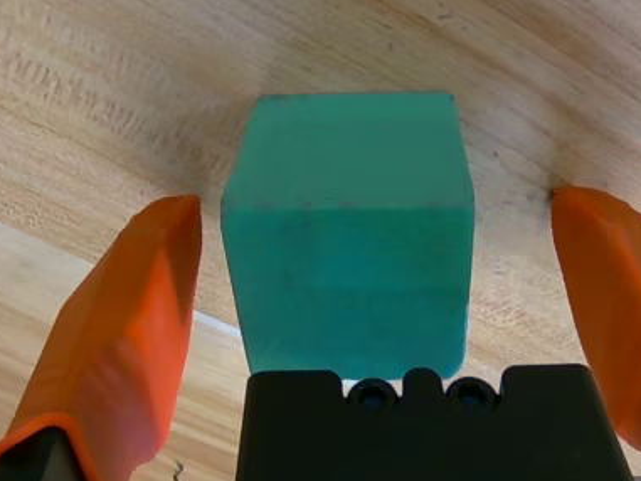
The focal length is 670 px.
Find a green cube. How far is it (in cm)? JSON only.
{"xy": [347, 200], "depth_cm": 10.0}
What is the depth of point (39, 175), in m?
0.152
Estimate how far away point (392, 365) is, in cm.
11.5
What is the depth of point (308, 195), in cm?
10.2
